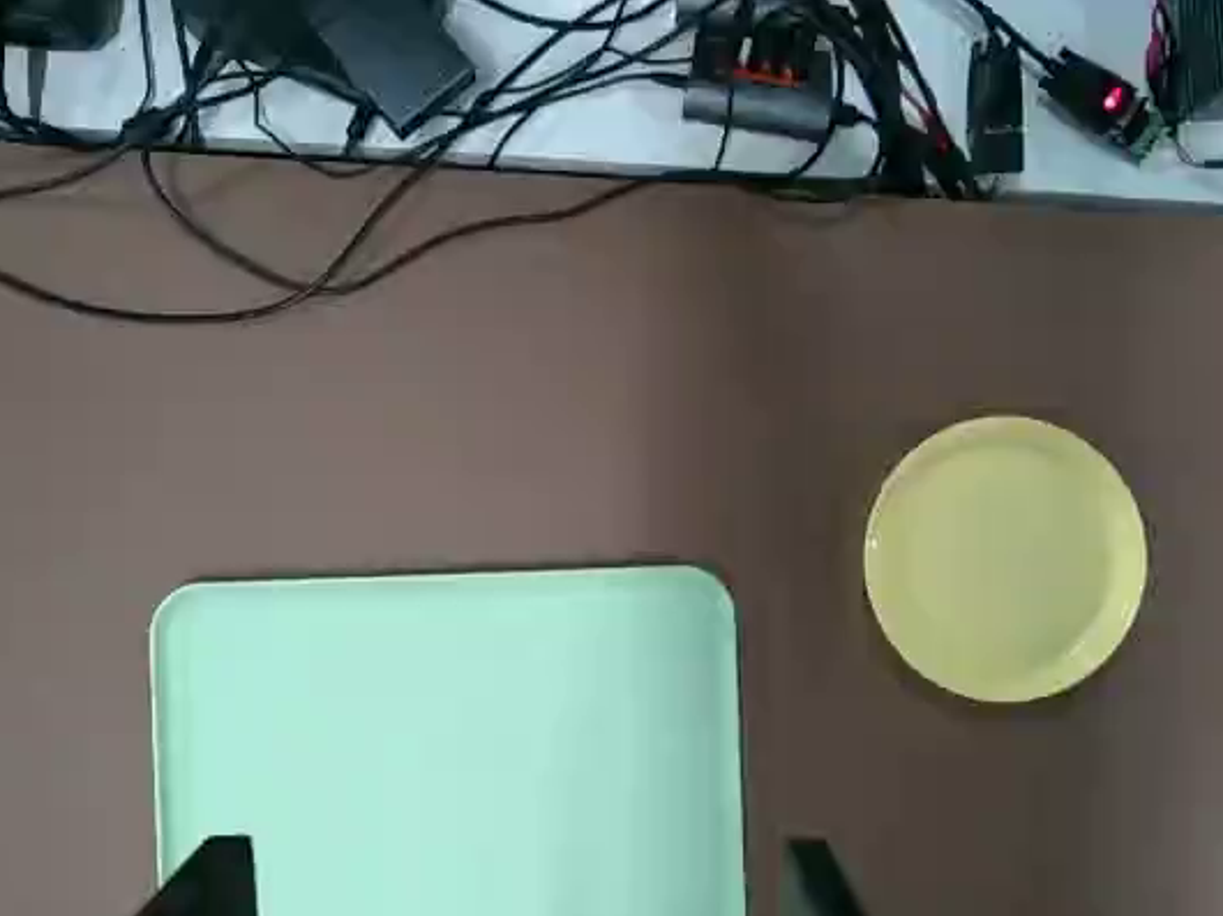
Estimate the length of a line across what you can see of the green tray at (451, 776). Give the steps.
Actual span ≈ 39.0 cm
Edges: (152, 790), (740, 770)
Apparent span = √((740 - 152)² + (790 - 770)²) = 588 px
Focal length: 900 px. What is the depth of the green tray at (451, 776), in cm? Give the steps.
Distance from the camera = focal length × actual span / apparent span = 900 × 39.0 / 588 = 59.7 cm
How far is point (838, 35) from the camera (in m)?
0.57
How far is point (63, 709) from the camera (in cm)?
59.1
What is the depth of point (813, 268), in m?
0.60
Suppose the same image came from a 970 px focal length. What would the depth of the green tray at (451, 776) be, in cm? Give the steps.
Distance from the camera = focal length × actual span / apparent span = 970 × 39.0 / 588 = 64.3 cm
